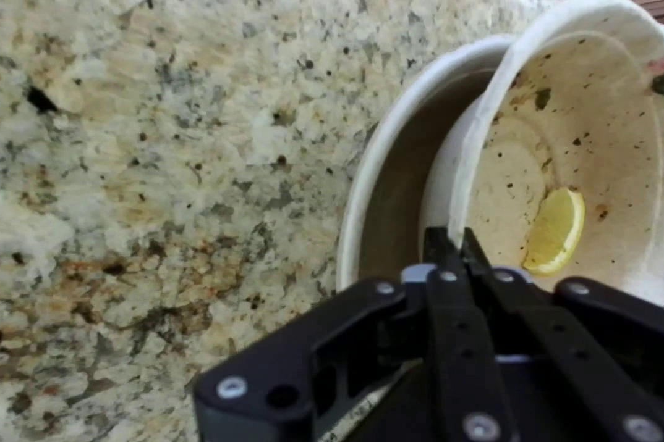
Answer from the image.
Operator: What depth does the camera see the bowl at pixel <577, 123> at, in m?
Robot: 0.268m
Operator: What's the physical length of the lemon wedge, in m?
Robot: 0.055m
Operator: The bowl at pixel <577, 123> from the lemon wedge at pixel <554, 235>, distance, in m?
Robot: 0.068m
